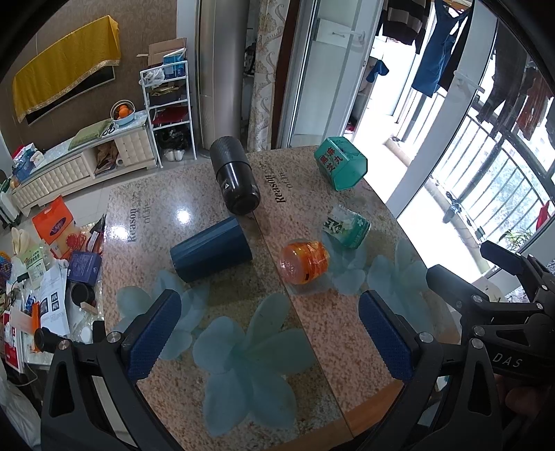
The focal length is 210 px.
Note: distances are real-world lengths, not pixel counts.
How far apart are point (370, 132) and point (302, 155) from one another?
201.4 cm

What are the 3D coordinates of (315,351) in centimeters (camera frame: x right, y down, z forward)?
(6.4, 18.3, 28.1)

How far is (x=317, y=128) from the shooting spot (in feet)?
5.64

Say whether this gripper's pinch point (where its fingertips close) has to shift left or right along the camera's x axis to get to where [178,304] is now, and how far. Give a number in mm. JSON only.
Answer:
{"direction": "left", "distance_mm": 53}

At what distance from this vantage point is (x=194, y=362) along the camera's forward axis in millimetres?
251

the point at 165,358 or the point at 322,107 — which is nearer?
the point at 165,358

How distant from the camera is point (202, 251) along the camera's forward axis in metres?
0.29

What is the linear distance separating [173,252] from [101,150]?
179.2cm

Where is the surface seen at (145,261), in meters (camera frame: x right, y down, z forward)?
(-0.228, 0.055, 0.328)

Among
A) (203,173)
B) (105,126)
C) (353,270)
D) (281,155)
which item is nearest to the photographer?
(353,270)

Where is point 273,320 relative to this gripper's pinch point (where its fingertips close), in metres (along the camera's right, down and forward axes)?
(0.001, 0.101, 0.174)

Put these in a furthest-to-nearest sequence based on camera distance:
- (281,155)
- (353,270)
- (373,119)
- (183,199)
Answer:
(373,119)
(281,155)
(183,199)
(353,270)

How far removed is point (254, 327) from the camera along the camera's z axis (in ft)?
0.97

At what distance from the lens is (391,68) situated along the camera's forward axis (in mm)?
1403

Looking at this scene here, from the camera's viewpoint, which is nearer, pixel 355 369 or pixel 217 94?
pixel 355 369

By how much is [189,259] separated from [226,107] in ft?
4.73

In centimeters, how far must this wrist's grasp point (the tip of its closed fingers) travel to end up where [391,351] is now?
8.1

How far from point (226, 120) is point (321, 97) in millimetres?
780

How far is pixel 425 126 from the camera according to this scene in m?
1.76

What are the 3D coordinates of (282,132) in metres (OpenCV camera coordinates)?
(0.076, -0.797, 1.593)

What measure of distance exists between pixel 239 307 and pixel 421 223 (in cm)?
189.1

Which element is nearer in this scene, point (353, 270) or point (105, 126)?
point (353, 270)

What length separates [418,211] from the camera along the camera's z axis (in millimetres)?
1658

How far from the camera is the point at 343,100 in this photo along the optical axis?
87.5cm

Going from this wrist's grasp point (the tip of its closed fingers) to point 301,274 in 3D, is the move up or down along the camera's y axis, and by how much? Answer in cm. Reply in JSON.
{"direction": "down", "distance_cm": 2.9}

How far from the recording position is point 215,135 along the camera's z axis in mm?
1514

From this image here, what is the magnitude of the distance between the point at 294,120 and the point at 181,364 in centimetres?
167.5
